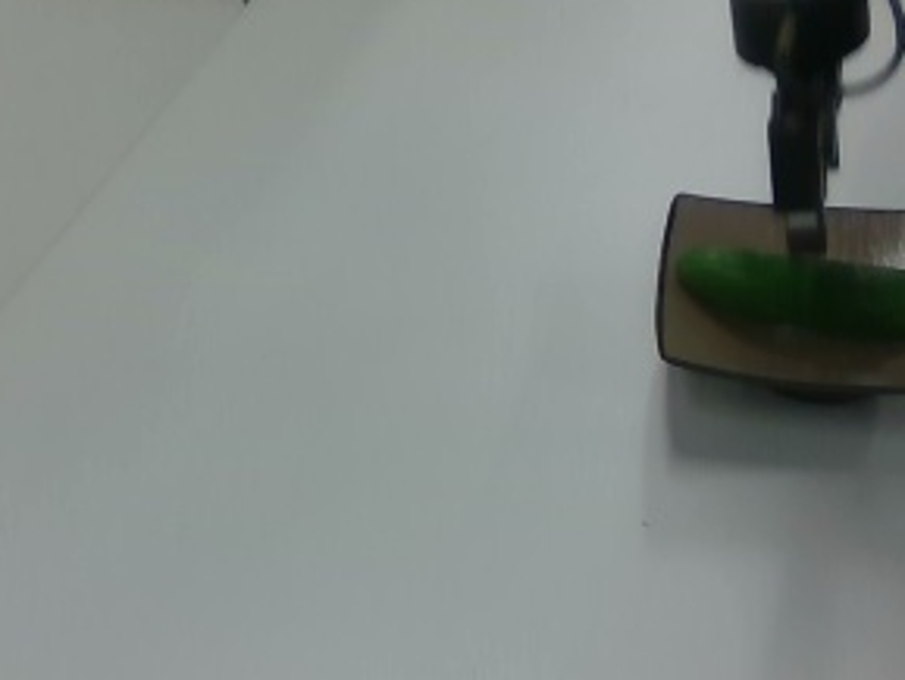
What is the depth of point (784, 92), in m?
1.09
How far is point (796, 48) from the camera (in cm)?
107.2
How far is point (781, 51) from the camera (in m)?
1.08
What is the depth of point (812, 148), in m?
1.07
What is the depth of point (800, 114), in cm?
107.9
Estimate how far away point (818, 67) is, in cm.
107.7
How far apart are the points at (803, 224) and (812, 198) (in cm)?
3.6
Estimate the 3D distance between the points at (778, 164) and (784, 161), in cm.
0.4
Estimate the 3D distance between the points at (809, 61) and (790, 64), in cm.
1.0
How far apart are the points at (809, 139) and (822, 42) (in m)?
0.05
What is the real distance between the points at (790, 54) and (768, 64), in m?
0.01
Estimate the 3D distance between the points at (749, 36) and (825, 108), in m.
0.07
